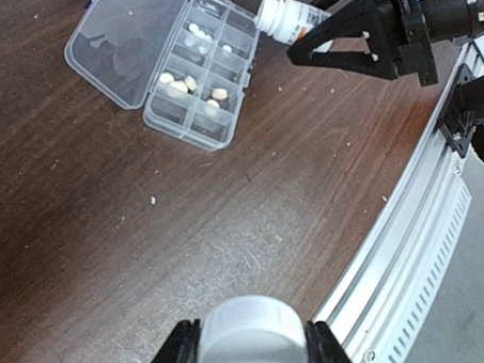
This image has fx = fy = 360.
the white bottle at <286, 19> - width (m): 0.039
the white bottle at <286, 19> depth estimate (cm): 24.0
